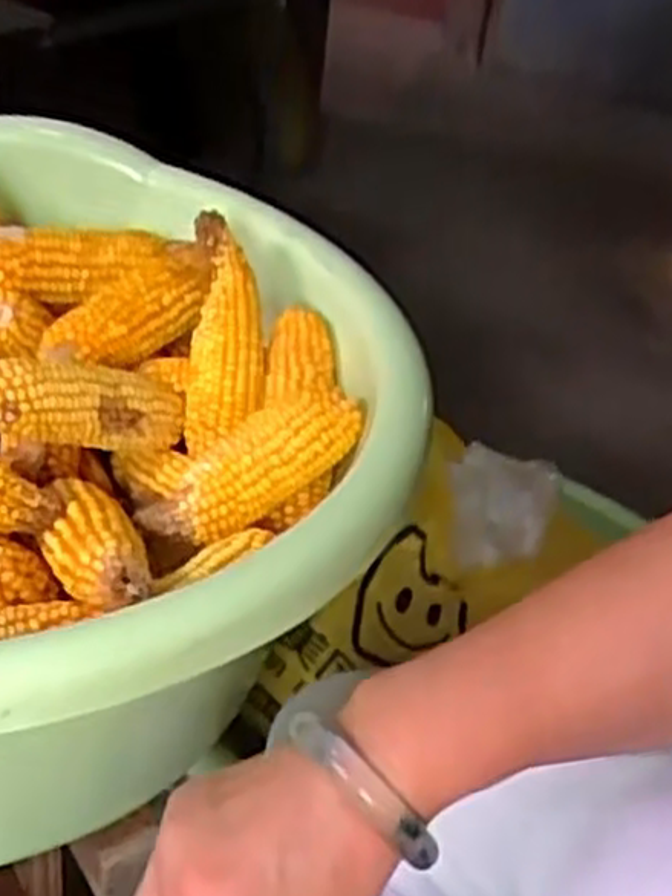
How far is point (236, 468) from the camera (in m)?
0.565
